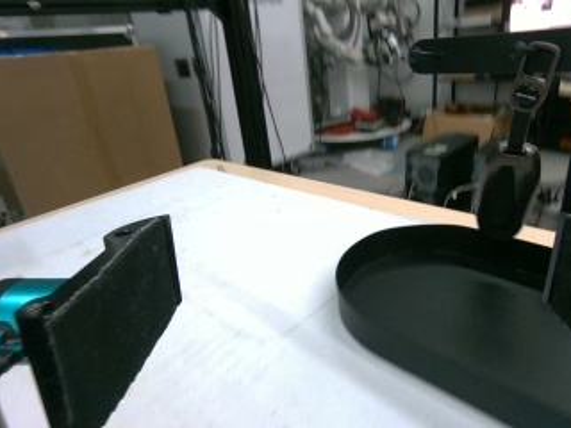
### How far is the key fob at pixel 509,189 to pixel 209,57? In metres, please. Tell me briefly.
Between the key fob at pixel 509,189 and pixel 209,57, the distance is 1.71 m.

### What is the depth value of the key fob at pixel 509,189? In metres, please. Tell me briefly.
The key fob at pixel 509,189 sits 0.28 m from the camera.

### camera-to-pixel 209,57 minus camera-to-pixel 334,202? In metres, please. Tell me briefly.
Measured from the camera, pixel 209,57 sits behind pixel 334,202 by 1.25 m.

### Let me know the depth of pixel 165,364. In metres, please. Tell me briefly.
Pixel 165,364 appears at a camera distance of 0.29 m.

